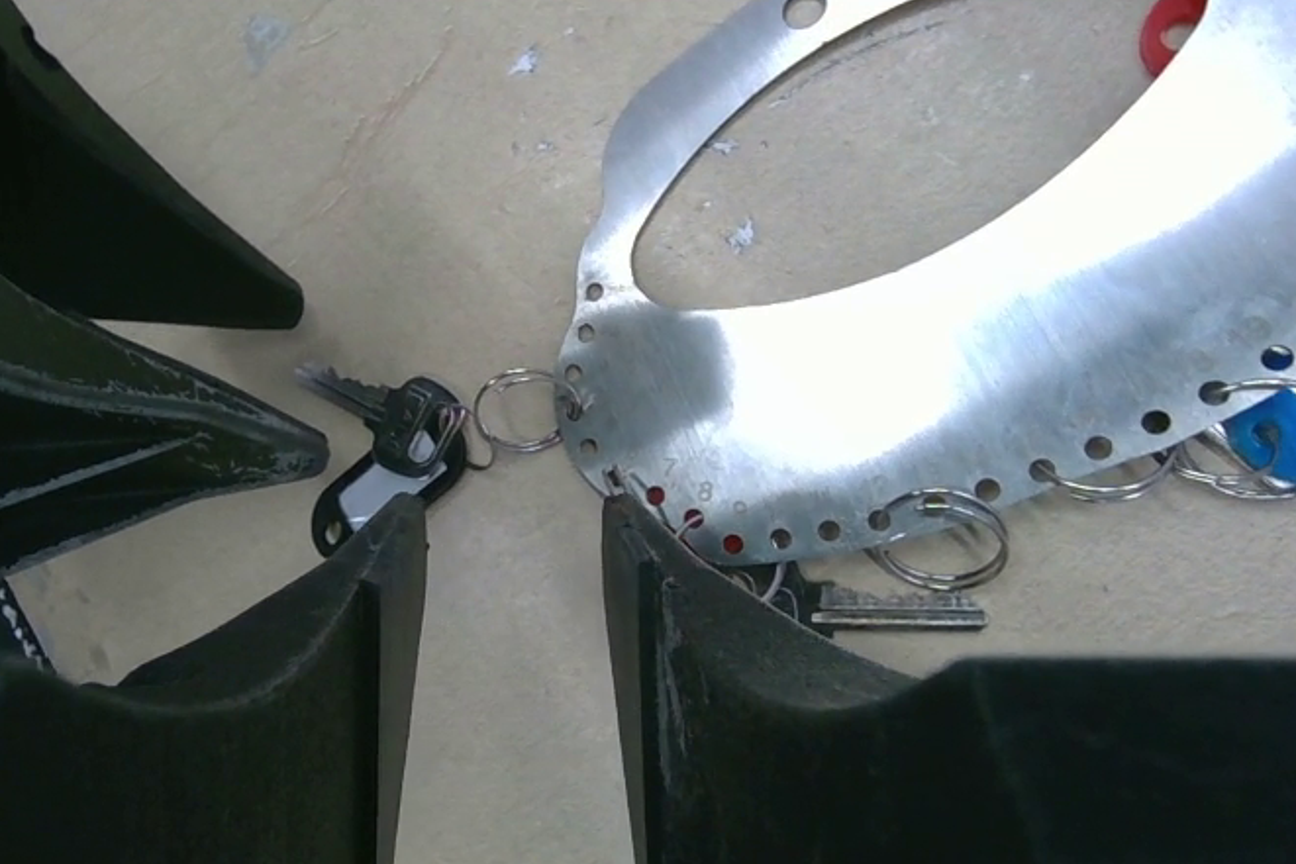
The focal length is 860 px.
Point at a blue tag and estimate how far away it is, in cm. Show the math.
Location: (1287, 420)
Edges: (1280, 392), (1280, 479)
Span in pixels = 479 − 392 = 87 px
Real span ≈ 1.5 cm
Distance = focal length × real span ÷ span in pixels = 860 × 1.5 ÷ 87 = 14.8 cm
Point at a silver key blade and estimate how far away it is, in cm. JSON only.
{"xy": [351, 394], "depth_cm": 21.9}
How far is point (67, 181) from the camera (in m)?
0.163
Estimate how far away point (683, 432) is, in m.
0.184
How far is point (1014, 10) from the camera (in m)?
0.165
